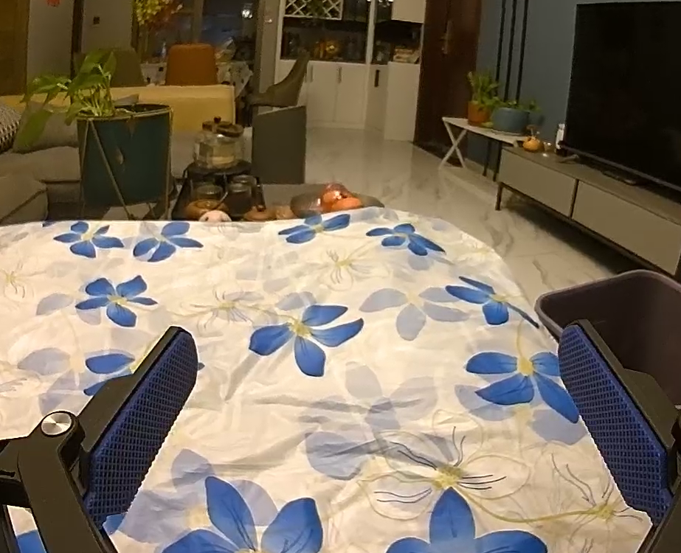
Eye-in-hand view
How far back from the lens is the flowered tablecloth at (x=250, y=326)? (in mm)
415 millimetres
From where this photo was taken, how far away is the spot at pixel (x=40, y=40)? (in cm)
273.1 centimetres
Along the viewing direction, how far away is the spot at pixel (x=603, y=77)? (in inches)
70.0 inches
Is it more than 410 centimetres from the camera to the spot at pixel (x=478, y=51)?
Nope
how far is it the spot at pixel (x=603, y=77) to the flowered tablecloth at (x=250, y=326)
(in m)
2.178 metres
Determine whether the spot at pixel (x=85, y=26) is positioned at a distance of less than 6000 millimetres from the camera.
Yep
